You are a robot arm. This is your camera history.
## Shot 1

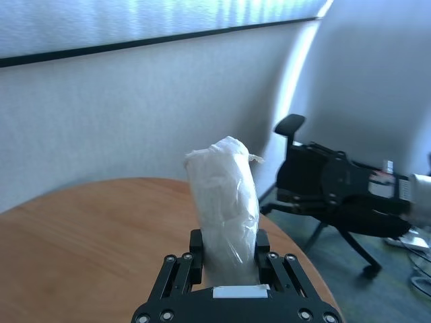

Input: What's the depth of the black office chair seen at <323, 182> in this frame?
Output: ~332 millimeters.
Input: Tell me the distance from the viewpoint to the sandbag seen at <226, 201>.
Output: ~159 millimeters.
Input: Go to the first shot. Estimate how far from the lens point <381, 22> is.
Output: ~949 millimeters.
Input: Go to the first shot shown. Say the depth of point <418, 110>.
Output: ~966 millimeters.
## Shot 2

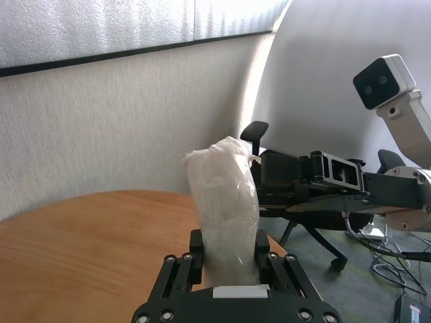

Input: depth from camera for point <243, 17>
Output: ~965 millimeters.
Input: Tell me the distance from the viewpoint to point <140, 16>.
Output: ~553 millimeters.
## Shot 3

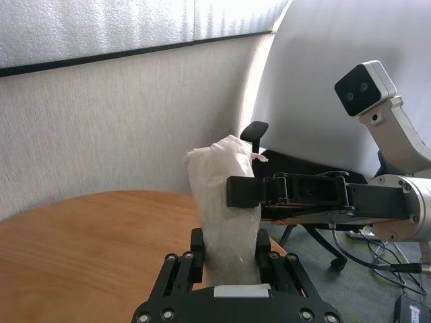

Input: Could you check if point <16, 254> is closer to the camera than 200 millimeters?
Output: Nope.
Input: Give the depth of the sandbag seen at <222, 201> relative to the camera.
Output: ~162 millimeters.
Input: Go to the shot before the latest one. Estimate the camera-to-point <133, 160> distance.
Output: ~718 millimeters.
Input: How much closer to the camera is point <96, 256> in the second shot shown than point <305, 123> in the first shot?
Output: 878 millimeters.
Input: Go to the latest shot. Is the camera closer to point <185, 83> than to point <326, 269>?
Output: Yep.
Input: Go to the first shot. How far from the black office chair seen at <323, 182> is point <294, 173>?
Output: ~84 millimeters.
